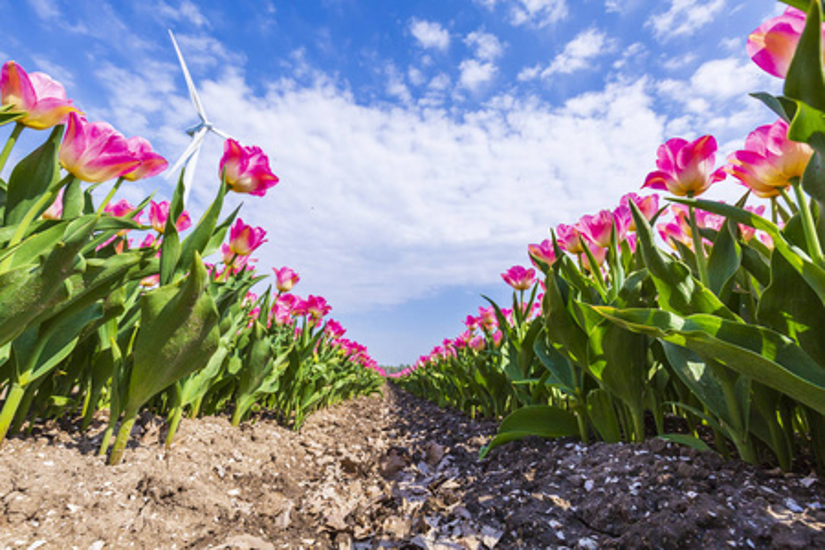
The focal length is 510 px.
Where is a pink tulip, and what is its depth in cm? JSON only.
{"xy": [769, 160], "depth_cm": 46.2}
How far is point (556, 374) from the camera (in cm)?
73.0
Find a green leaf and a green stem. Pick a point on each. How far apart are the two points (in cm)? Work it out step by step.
Green leaf: pixel (173, 336), depth ≈ 57.2 cm
Green stem: pixel (699, 248), depth ≈ 53.3 cm
Difference in the image plane ≈ 58.1 cm
Depth difference = 57.2 − 53.3 = 3.9 cm
Distance = √(difference in the image plane² + depth difference²) = √(58.1² + 3.9²) = 58.2 cm
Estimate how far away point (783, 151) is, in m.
0.451
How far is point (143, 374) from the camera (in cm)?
58.9
